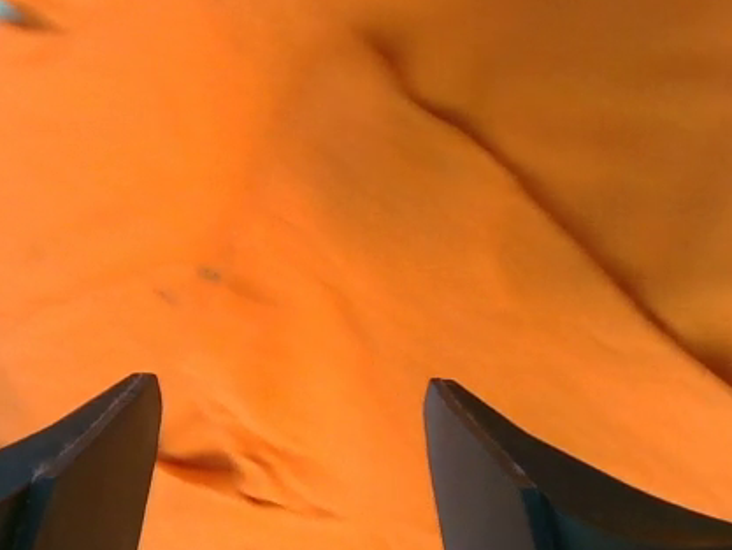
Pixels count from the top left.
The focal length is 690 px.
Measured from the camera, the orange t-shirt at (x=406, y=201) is 18.2 cm away.
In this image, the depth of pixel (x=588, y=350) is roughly 17.3 cm.
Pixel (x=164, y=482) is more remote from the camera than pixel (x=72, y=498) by 23.0 cm.
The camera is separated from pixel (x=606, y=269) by 16.3 cm.
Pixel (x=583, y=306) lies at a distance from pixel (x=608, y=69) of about 5.5 cm.
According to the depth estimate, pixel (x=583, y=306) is 16.9 cm from the camera.
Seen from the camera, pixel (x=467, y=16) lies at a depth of 15.2 cm.
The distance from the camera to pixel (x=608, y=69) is 14.3 cm.
